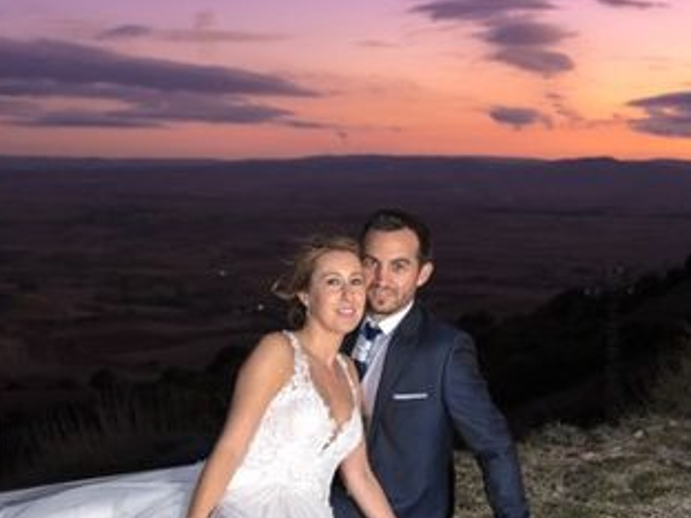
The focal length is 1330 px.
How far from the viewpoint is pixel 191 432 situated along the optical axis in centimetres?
1337

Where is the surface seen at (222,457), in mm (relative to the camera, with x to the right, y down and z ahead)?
(-557, 882, 6003)

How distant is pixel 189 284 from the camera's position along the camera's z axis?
40.1 meters

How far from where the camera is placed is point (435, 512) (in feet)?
23.4

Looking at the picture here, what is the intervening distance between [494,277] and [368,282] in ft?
127

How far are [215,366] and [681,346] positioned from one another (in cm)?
892

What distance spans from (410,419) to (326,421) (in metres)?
0.68

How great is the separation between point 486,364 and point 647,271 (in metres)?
11.0

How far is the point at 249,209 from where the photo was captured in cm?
5816

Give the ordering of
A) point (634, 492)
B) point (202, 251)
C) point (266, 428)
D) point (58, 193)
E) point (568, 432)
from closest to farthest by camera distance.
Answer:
1. point (266, 428)
2. point (634, 492)
3. point (568, 432)
4. point (202, 251)
5. point (58, 193)

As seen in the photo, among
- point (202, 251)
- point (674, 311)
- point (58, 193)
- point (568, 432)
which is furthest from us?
point (58, 193)

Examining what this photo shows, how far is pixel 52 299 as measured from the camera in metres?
37.8

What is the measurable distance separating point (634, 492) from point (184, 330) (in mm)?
25837

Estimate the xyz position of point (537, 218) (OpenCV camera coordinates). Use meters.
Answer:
(8.51, -1.90, 61.32)

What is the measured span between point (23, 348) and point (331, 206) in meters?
24.6

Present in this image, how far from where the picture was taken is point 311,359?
622 centimetres

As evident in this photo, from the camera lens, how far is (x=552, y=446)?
10.5 m

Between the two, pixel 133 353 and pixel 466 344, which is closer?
pixel 466 344

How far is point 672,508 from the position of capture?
8.50 metres

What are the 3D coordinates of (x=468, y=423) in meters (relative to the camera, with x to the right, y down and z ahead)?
(0.58, 0.79, 6.64)

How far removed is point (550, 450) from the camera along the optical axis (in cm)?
1032

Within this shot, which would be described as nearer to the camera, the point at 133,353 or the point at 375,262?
the point at 375,262
